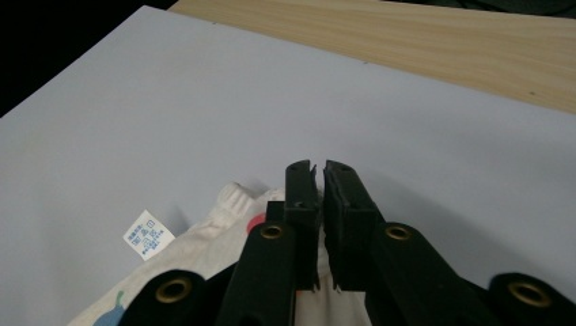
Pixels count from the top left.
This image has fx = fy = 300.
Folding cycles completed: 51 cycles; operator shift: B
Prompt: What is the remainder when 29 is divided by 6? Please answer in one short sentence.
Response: The remainder is 5.

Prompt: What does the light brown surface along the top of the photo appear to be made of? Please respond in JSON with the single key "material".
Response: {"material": "wood"}

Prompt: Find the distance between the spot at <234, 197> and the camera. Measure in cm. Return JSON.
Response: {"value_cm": 13.6}

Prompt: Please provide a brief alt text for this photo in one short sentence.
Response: A black gripper is positioned over a pale cloth with a white tag on a plain white surface.

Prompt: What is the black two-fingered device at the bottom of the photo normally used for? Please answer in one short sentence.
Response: It is normally used for grasping and holding objects.

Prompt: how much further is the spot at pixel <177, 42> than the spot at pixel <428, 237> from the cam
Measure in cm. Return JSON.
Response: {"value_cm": 20.7}

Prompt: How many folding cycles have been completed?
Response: 51 cycles

